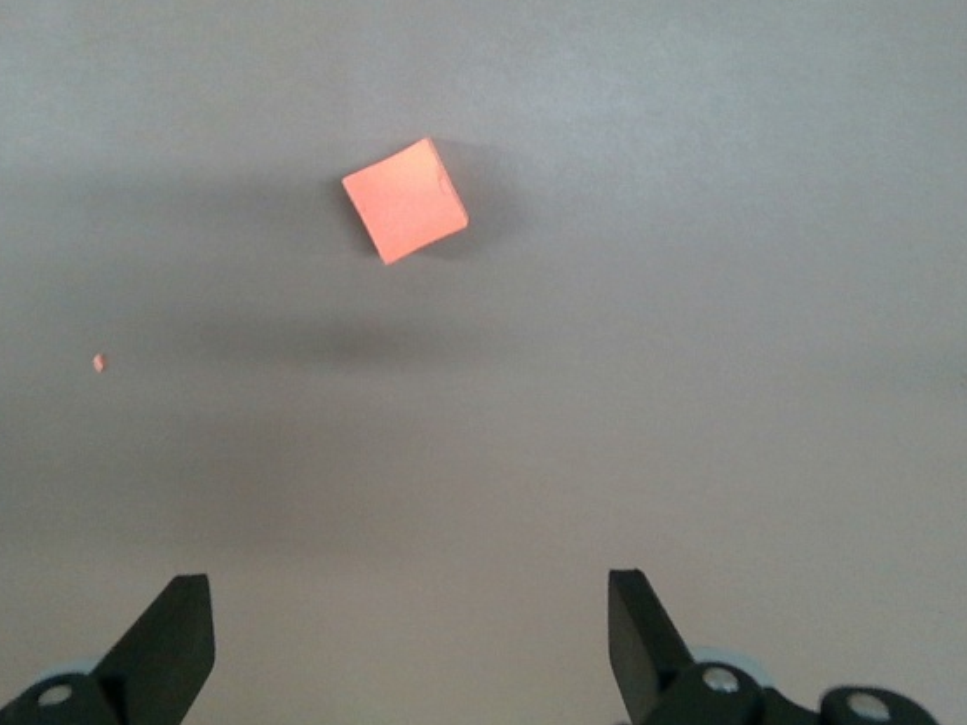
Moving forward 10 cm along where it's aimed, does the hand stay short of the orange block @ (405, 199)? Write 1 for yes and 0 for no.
1

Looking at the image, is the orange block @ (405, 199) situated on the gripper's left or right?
I'd say left.

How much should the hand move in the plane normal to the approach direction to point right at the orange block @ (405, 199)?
Move the gripper 1.9 cm to the left and 11.6 cm up.

